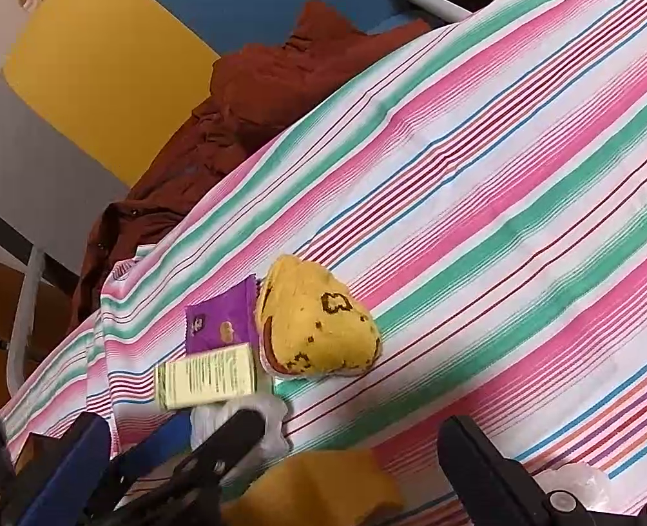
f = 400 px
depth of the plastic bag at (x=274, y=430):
20.5 cm
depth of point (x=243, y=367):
21.6 cm
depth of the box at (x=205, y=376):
22.2 cm
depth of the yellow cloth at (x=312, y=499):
13.2 cm
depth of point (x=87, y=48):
62.9 cm
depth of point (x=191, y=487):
13.6 cm
